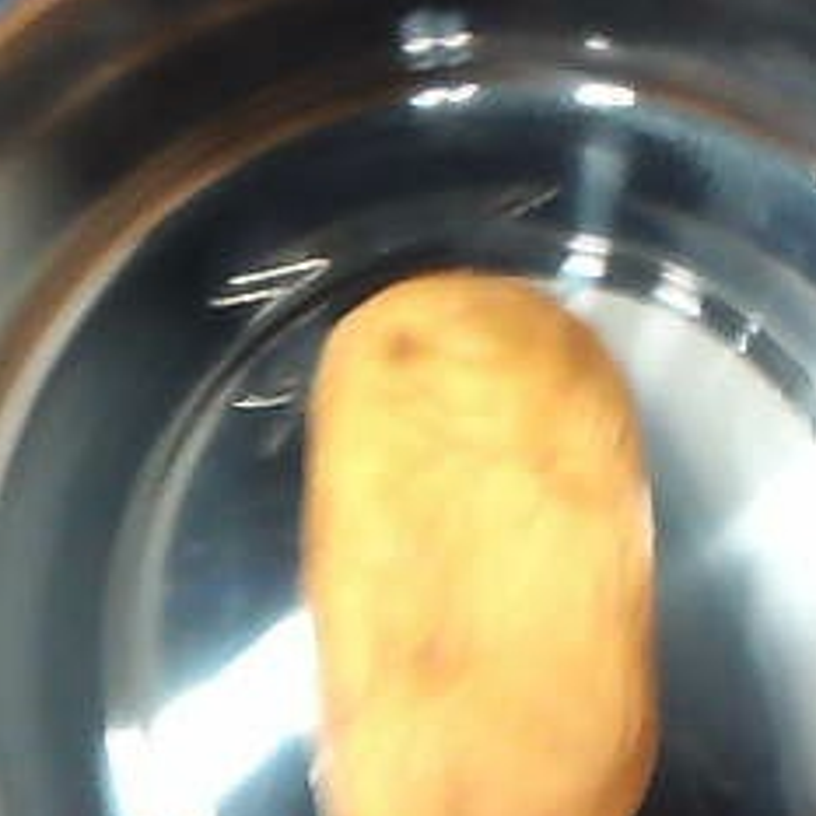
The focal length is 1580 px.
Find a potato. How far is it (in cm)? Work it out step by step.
Location: (478, 499)
Edges: (308, 596), (651, 585)
Size in pixels = √((651 - 308)² + (596 - 585)²) = 343 px
Real size ≈ 4.9 cm
Distance = focal length · real size / size in pixels = 1580 · 4.9 / 343 = 22.6 cm
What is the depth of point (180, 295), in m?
0.274
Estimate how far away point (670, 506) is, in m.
0.279
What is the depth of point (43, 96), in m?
0.231
